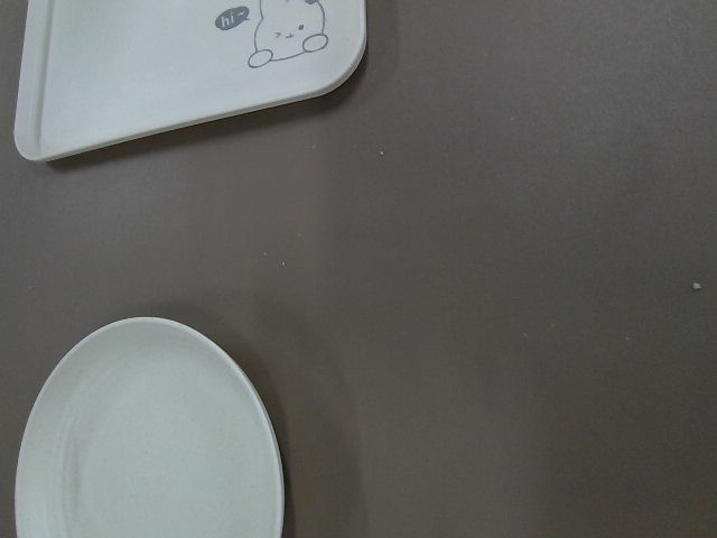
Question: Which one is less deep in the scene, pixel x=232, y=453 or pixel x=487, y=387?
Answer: pixel x=487, y=387

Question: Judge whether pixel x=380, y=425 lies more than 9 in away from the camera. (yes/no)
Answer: yes

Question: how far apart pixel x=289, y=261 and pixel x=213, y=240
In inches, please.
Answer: 2.4 in

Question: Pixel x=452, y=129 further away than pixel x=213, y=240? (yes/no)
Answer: no

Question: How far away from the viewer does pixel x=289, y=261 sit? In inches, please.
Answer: 12.5 in

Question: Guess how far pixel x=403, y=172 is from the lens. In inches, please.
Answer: 11.7 in

